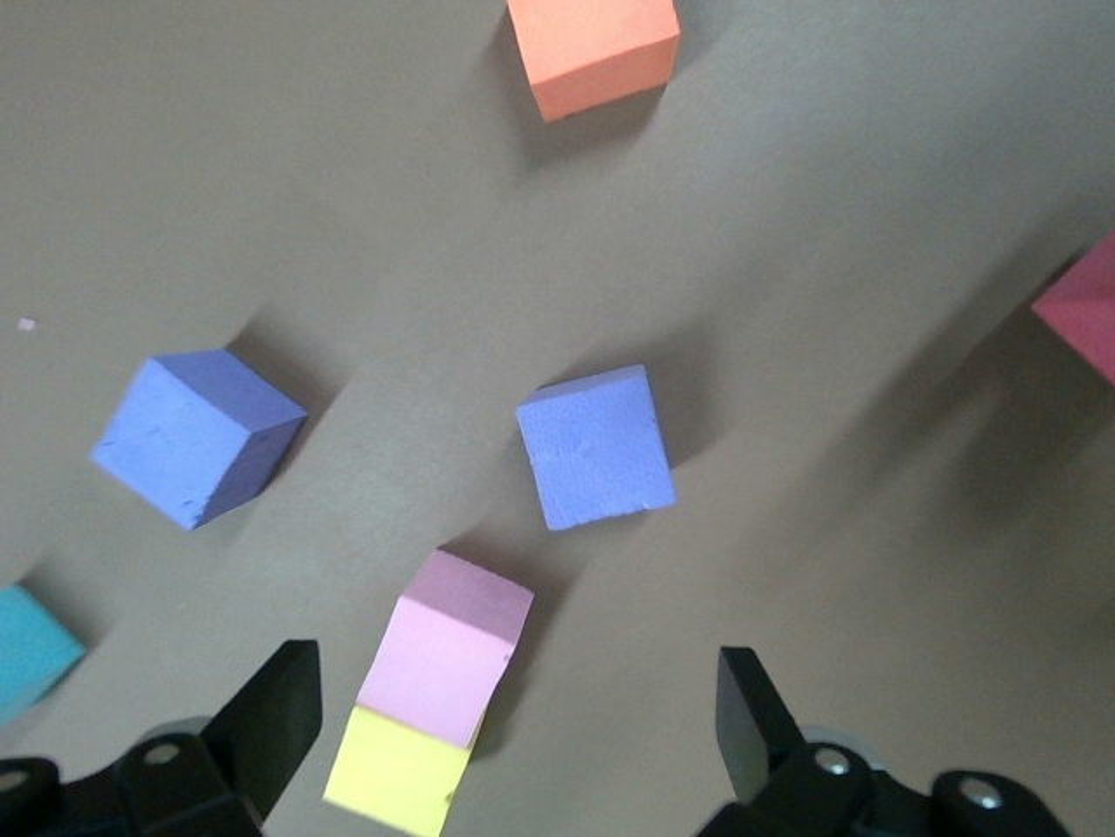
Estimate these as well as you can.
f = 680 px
1. If the picture were mirrored top-to-bottom, would the pink block located at (455, 628) then sit nearer the top edge than the purple-blue matte foam cube located at (199, 435)?
(A) yes (B) no
A
2. To keep a napkin apart from the purple-blue matte foam cube located at (199, 435), which side of the photo, left or right, should it be placed on?
(A) left (B) right
B
